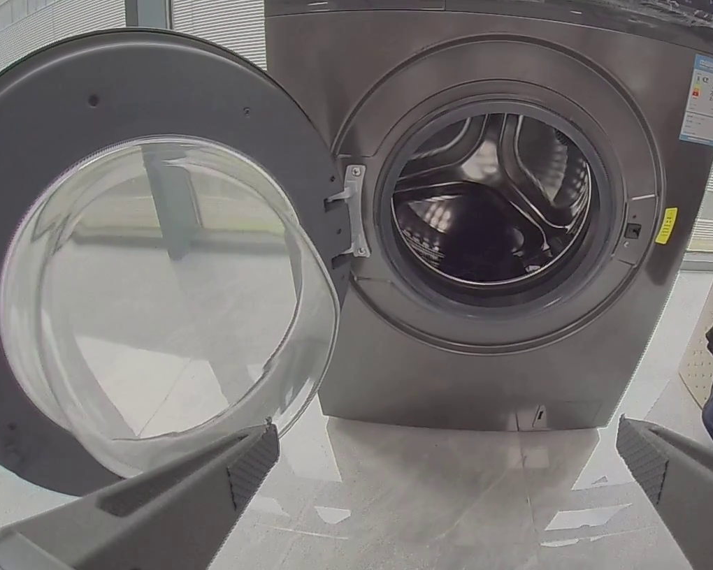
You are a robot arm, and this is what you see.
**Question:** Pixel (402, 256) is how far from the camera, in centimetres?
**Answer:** 51

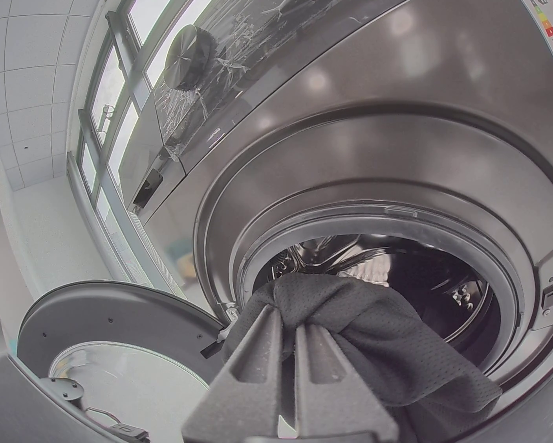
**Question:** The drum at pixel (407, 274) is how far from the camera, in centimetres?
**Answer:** 44

